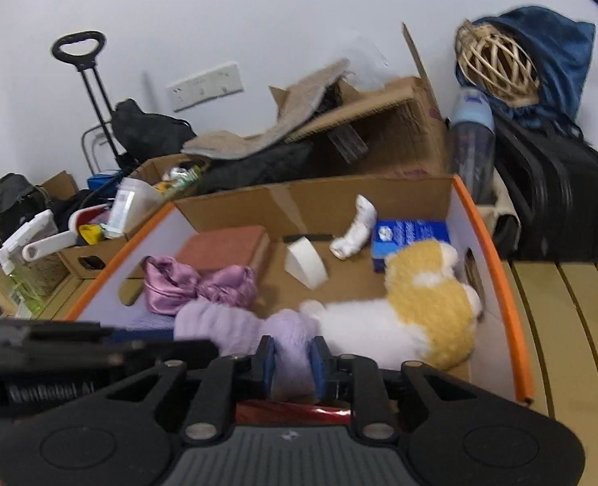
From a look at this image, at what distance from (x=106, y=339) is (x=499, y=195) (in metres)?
0.411

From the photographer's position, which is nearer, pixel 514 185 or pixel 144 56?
pixel 514 185

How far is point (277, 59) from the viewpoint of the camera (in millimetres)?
706

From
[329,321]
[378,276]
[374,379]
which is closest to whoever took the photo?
[374,379]

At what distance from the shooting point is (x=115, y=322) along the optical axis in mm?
245

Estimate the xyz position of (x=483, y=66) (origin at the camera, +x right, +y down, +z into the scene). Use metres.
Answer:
(0.381, -0.378, 0.462)

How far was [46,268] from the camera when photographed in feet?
1.326

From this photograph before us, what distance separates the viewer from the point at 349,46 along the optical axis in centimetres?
61.4

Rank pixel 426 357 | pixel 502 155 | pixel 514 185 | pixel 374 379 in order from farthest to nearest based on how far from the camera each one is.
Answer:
pixel 502 155 → pixel 514 185 → pixel 426 357 → pixel 374 379

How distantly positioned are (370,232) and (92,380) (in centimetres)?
26.1

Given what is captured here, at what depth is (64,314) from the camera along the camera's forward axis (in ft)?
1.122

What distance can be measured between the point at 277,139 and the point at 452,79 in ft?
1.852

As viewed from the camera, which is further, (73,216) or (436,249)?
(73,216)

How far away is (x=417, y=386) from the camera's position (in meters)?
0.071

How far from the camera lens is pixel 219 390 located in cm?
7.0

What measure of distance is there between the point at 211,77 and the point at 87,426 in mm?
924

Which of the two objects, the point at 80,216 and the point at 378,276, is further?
the point at 80,216

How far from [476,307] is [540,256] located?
0.175 metres

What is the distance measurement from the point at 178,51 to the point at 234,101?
25.9cm

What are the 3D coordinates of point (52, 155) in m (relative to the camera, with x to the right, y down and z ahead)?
(-1.178, -0.459, 1.047)

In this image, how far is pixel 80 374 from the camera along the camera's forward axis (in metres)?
0.083

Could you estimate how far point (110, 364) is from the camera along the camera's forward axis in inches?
3.68

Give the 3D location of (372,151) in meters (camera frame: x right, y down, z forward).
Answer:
(0.107, -0.134, 0.417)
